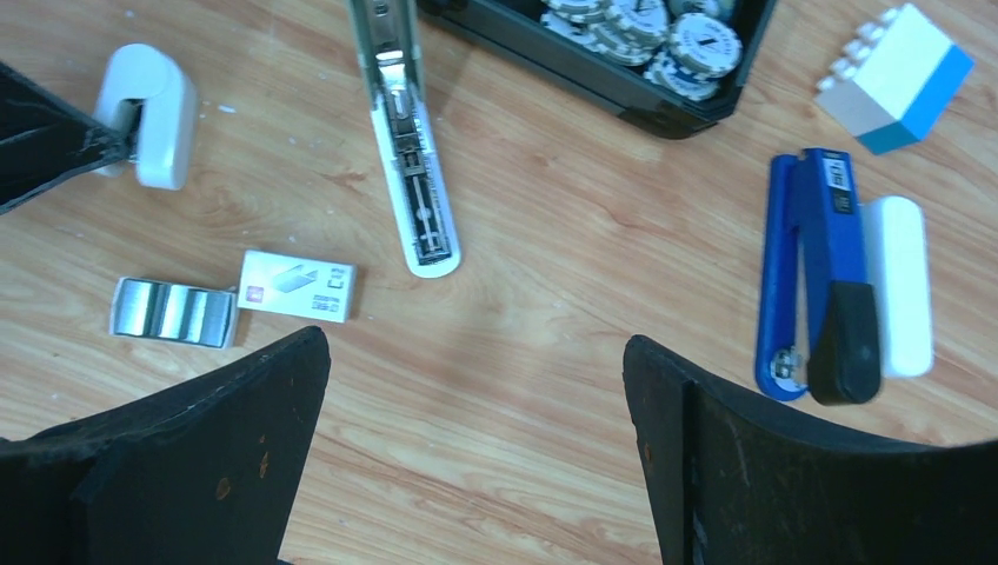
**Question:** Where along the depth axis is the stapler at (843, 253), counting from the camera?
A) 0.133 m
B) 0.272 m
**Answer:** B

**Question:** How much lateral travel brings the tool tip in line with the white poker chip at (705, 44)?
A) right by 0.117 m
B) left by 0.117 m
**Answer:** A

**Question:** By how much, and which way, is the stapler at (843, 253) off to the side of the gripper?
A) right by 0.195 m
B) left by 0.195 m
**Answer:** A

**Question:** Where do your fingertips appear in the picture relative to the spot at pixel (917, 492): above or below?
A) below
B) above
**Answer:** B

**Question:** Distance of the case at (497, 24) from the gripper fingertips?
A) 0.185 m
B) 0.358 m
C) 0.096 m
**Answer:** A

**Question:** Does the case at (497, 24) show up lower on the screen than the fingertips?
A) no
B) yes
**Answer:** A

